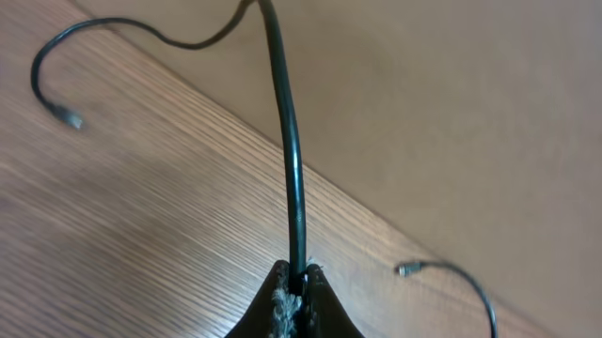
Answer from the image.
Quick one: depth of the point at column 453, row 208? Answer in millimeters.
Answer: 290 mm
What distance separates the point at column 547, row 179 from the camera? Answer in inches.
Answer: 8.5 in
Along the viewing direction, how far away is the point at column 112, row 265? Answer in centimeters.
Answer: 24.3 cm
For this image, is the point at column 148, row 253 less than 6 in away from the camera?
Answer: No
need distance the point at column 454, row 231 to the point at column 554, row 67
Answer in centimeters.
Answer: 19.6 cm
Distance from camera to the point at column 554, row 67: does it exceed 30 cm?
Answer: No
